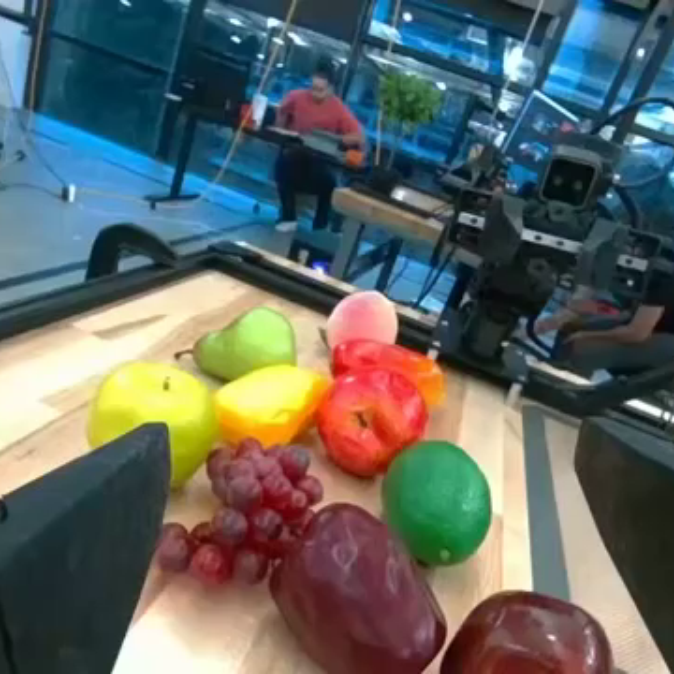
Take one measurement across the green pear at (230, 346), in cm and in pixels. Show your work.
Real size ≈ 8.8 cm
Endpoints: (193, 356), (293, 331)
Size in pixels = √((293 - 193)² + (356 - 331)²) = 103 px
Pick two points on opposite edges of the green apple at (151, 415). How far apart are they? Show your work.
Real size ≈ 7.2 cm
Endpoints: (100, 390), (210, 445)
Size in pixels = √((210 - 100)² + (445 - 390)²) = 123 px
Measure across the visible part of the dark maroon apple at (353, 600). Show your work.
Real size ≈ 6.3 cm
Endpoints: (298, 638), (412, 562)
Size in pixels = √((412 - 298)² + (638 - 562)²) = 137 px
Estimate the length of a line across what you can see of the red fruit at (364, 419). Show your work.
Real size ≈ 8.3 cm
Endpoints: (328, 453), (409, 380)
Size in pixels = √((409 - 328)² + (453 - 380)²) = 109 px
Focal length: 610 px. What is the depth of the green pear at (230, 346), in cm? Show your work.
Distance = focal length × real size / size in pixels = 610 × 8.8 / 103 = 52.1 cm
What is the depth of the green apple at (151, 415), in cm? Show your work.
Distance = focal length × real size / size in pixels = 610 × 7.2 / 123 = 35.7 cm
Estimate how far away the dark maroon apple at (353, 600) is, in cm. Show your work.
Distance = focal length × real size / size in pixels = 610 × 6.3 / 137 = 28.1 cm
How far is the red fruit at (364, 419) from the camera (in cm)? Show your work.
Distance = focal length × real size / size in pixels = 610 × 8.3 / 109 = 46.4 cm
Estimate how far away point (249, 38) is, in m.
4.276
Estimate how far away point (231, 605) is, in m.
0.304
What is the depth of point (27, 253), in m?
2.891
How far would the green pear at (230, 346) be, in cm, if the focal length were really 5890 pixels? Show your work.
Distance = focal length × real size / size in pixels = 5890 × 8.8 / 103 = 503.2 cm
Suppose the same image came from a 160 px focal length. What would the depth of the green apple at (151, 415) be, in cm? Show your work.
Distance = focal length × real size / size in pixels = 160 × 7.2 / 123 = 9.4 cm
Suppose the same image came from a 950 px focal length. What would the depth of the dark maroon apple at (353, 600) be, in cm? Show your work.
Distance = focal length × real size / size in pixels = 950 × 6.3 / 137 = 43.7 cm
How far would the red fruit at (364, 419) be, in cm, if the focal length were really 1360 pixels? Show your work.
Distance = focal length × real size / size in pixels = 1360 × 8.3 / 109 = 103.6 cm
